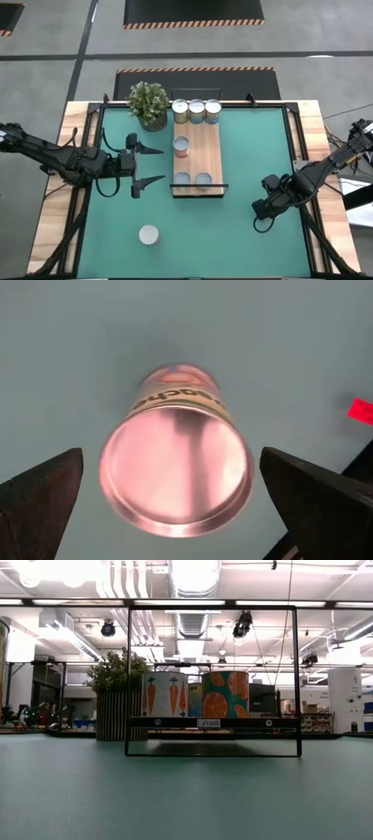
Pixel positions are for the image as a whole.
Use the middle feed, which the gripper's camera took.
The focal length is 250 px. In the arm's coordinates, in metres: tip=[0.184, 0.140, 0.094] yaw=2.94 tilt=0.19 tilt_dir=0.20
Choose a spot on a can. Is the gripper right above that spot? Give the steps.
Can: pixel (176, 464)
Spot straight below the gripper: (180, 442)
Gap right in the image ≈ -0.001 m
Gap up in the image ≈ -0.014 m
Image right, in the arm's axes = (cos(yaw), sin(yaw)) = (cos(2.94), sin(2.94)) = (-0.980, 0.200)
Image up, in the arm's axes = (-sin(yaw), cos(yaw)) = (-0.200, -0.980)
Move = gap right × image right + gap up × image up = -0.001 × (-0.980, 0.200) + (-0.014) × (-0.200, -0.980) = (0.004, 0.014) m
New position = tip + move = (0.184, 0.140) + (0.004, 0.014) = (0.188, 0.154) m
Distance to move = √(0.004² + 0.014²) = 0.015 m
Lined up (within 0.02 m)? 0.015 < 0.02, so yes
